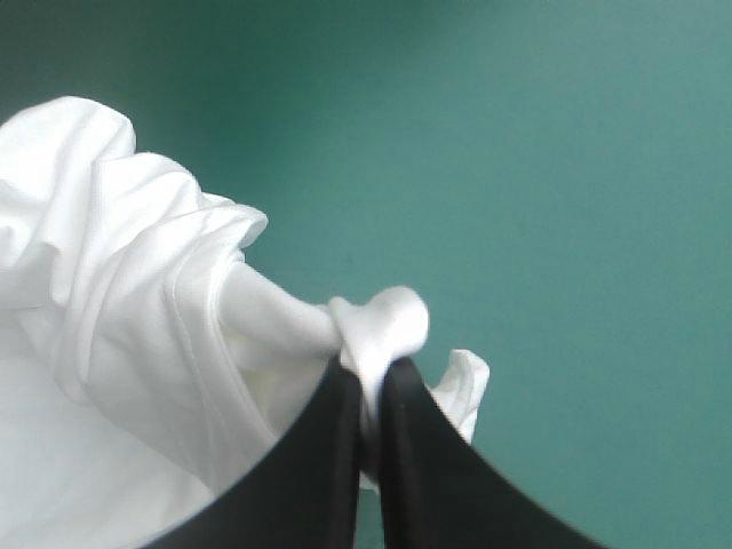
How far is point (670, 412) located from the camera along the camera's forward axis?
0.385 metres

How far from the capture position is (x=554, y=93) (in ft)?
1.502

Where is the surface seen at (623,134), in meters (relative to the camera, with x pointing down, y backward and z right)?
(-0.090, -0.451, 0.205)

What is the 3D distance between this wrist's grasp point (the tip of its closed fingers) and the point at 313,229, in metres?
0.284

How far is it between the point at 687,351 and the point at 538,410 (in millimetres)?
120

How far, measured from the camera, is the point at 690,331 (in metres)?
0.405

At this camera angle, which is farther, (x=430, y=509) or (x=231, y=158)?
(x=231, y=158)

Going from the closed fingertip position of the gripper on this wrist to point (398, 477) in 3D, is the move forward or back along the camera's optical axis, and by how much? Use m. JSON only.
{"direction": "back", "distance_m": 0.045}

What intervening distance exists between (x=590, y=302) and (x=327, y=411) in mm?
353

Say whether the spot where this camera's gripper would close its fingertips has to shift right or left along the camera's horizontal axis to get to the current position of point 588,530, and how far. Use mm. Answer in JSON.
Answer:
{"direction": "right", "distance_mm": 138}

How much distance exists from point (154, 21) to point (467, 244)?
11.68 inches

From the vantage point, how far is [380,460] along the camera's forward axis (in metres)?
0.106

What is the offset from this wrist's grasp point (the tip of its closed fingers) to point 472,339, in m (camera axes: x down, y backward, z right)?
(0.030, -0.264, 0.073)

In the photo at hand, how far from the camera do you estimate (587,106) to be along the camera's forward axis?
45.6 cm

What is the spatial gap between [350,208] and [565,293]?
165 mm

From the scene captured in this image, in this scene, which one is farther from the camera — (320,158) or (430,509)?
(320,158)

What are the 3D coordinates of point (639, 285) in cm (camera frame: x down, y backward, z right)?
(2.7, -41.2, 19.9)

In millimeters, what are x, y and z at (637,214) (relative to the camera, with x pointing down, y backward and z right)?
(-25, -430, 206)

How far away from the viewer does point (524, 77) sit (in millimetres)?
460

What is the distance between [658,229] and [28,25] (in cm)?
49.8

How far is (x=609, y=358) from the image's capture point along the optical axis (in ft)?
1.289

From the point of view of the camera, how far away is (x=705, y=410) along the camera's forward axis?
38.8cm

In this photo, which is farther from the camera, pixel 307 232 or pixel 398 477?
pixel 307 232

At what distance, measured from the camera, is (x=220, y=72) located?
1.427 ft

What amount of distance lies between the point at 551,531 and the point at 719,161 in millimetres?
478
